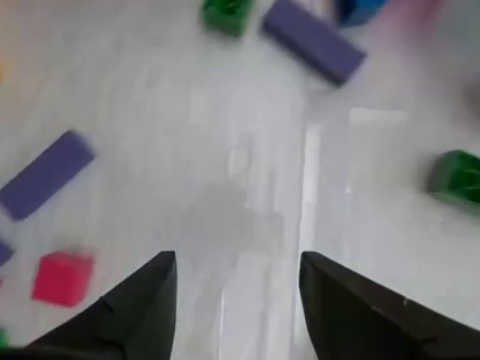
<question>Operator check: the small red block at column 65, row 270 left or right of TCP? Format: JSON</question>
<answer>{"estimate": "left"}</answer>
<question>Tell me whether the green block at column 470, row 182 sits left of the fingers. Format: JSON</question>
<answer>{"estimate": false}</answer>
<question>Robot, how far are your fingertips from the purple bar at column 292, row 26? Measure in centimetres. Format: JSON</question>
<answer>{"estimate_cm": 22}</answer>
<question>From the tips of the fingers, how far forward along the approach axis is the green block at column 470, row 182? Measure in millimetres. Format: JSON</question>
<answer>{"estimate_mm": 151}</answer>
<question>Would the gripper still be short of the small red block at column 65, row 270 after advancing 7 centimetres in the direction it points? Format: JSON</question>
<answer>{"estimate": true}</answer>
